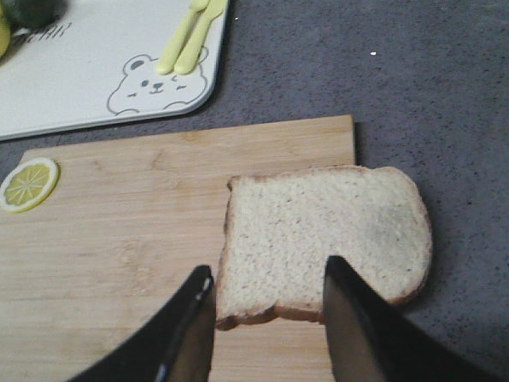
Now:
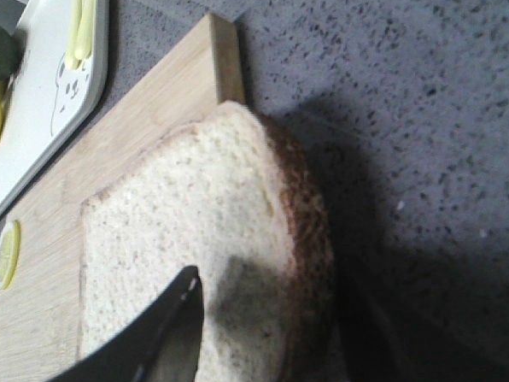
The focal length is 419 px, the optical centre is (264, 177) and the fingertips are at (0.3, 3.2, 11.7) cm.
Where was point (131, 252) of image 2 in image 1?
[293, 217]
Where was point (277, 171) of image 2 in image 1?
[424, 205]
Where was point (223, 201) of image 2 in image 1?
[384, 209]
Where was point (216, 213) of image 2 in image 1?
[378, 213]
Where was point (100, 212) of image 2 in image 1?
[254, 188]
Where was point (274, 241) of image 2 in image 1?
[418, 233]
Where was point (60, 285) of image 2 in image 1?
[142, 225]
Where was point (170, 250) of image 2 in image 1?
[335, 223]
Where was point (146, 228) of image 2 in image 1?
[313, 207]
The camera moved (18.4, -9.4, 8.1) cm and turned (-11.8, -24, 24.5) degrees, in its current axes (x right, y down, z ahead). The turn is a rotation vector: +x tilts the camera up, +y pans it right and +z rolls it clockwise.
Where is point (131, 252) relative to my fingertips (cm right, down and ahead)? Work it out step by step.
Same point in image 1: (293, 217)
Lens distortion: small
Without the rotation = (293, 217) rotated by (11.8, 24, -24.5) degrees = (479, 72)
Parallax in x = 479 - 131 = 348 px
Pixels from centre = 479 - 264 = 215 px
Depth = (focal length * move right - pixels from centre * move ahead) / parallax = (419 * 18.4 - 215 * 8.1) / 348 = (7709.6 - 1741.5) / 348 = 5968.1 / 348 = 17.1 cm
Right of the camera = (x - centre x) * depth / focal length = (131 - 264) * 17.1 / 419 = -5.4 cm
Down from the camera = (y - centre y) * depth / focal length = (252 - 177) * 17.1 / 419 = 3.1 cm
Offset = (right, down, depth) - fingertips = (-5.4, 3.1, 17.1) - (0.3, 3.2, 11.7) = (-5.7, -0.1, 5.4) cm
Is that point where the fingertips would close? no
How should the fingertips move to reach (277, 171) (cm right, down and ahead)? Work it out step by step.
Same point in image 1: (424, 205)
Lens distortion: small
Without the rotation = (424, 205) rotated by (11.8, 24, -24.5) degrees = (659, -26)
Parallax in x = 659 - 277 = 382 px
Pixels from centre = 659 - 264 = 395 px
Depth = (focal length * move right - pixels from centre * move ahead) / parallax = (419 * 18.4 - 395 * 8.1) / 382 = (7709.6 - 3199.5) / 382 = 4510.1 / 382 = 11.8 cm
Right of the camera = (x - centre x) * depth / focal length = (277 - 264) * 11.8 / 419 = 0.4 cm
Down from the camera = (y - centre y) * depth / focal length = (171 - 177) * 11.8 / 419 = -0.2 cm
Offset = (right, down, depth) - fingertips = (0.4, -0.2, 11.8) - (0.3, 3.2, 11.7) = (0.1, -3.4, 0.1) cm
Is that point where the fingertips would close? no
